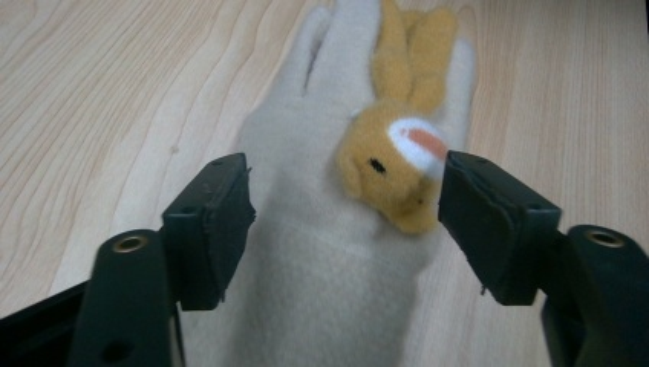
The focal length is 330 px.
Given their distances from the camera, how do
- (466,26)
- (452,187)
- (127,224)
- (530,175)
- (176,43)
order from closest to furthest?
(452,187) < (127,224) < (530,175) < (176,43) < (466,26)

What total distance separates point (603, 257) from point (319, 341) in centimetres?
8.1

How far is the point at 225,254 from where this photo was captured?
0.078 metres

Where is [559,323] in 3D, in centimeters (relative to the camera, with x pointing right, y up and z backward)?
(4.7, -2.8, -6.5)

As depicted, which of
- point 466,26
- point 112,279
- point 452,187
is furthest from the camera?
point 466,26

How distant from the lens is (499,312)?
137 millimetres

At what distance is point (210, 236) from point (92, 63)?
0.537 ft

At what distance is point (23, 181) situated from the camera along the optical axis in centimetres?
14.5

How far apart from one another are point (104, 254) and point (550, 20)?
278 millimetres

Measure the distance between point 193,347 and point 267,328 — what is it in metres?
0.024

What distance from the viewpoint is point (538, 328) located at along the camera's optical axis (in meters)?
0.136

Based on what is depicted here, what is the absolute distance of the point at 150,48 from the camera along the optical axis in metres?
0.184

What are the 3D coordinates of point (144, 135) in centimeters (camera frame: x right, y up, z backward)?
(-8.6, 2.3, -16.0)

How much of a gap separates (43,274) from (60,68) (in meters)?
0.110

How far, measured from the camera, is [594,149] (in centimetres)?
17.7

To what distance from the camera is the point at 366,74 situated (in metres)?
0.142

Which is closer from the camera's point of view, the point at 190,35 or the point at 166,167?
the point at 166,167

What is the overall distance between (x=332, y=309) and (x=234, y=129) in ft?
0.328

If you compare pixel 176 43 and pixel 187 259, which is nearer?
pixel 187 259

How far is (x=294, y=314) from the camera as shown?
0.111m

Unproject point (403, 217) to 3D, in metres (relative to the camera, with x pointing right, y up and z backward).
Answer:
(0.027, -0.012, -0.112)

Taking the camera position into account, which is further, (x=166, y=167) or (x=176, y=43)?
(x=176, y=43)

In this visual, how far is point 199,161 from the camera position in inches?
6.13
